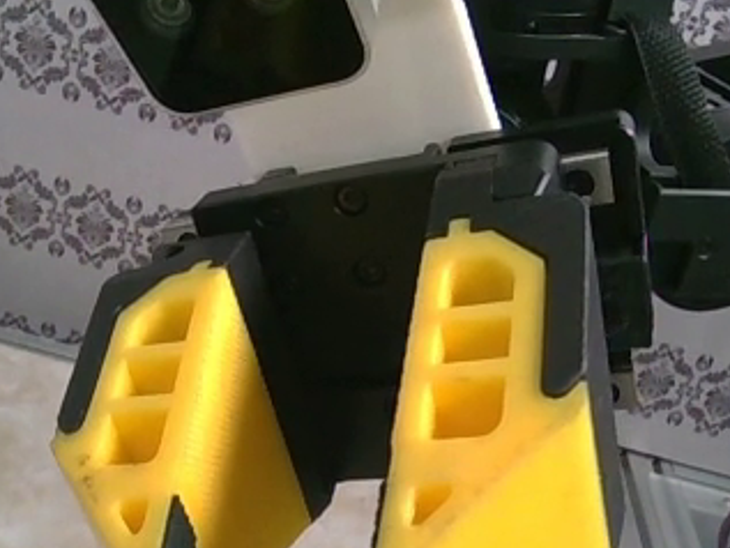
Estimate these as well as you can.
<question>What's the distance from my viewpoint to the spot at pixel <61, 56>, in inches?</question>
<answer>about 27.0 in</answer>
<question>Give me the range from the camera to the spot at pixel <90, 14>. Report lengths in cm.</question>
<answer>about 67.1 cm</answer>
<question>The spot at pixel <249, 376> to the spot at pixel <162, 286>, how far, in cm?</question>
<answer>about 2.2 cm</answer>
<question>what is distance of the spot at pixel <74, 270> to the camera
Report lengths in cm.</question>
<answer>about 75.7 cm</answer>
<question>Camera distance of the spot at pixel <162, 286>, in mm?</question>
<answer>about 160 mm</answer>
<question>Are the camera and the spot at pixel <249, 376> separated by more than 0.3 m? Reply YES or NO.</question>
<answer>NO</answer>
